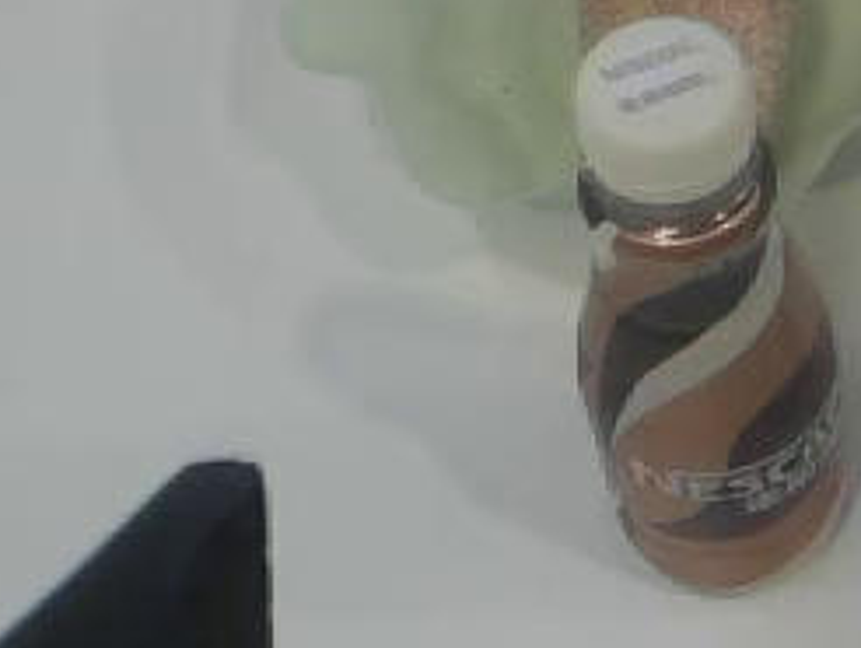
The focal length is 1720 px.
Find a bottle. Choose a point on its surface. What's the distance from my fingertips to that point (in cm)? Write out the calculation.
Where the fingertips would meet: at (624, 580), depth ≈ 12.0 cm
Bottle: at (708, 341), depth ≈ 33.4 cm
Forward = object depth − fingertip depth = 33.4 − 12.0 = 21.4 cm
Right of the fingertips ≈ 2.0 cm
Down from the fingertips ≈ 1.0 cm
Total distance = √(forward² + right² + down²) = √(21.4² + 2.0² + 1.0²) = 21.5 cm
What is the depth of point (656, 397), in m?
0.345
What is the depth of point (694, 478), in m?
0.360
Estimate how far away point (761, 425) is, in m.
0.352
